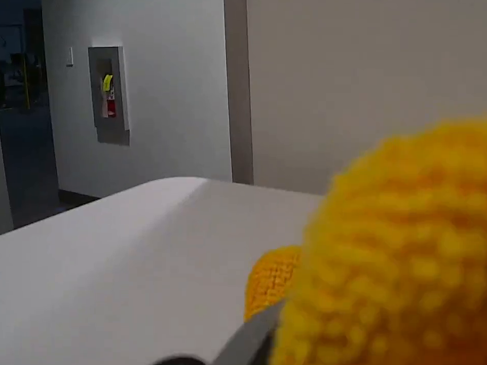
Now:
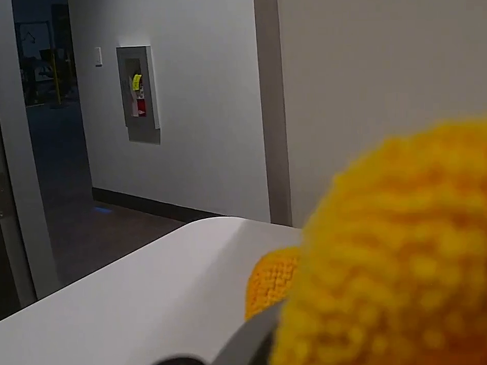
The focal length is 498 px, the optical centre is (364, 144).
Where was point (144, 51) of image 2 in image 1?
[116, 51]
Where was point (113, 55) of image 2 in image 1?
[84, 55]
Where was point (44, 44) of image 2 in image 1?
[15, 48]
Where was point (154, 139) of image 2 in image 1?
[123, 140]
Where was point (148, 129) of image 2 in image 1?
[117, 130]
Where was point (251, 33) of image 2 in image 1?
[223, 35]
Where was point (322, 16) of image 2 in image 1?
out of view
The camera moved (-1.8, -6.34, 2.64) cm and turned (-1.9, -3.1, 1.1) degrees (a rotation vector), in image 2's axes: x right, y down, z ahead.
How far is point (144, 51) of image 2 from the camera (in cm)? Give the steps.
In image 1: (116, 51)
Lens distortion: too large to triangulate
Depth ≈ 296.5 cm
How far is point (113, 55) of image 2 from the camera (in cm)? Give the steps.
In image 1: (84, 55)
Lens distortion: too large to triangulate
Depth ≈ 313.1 cm
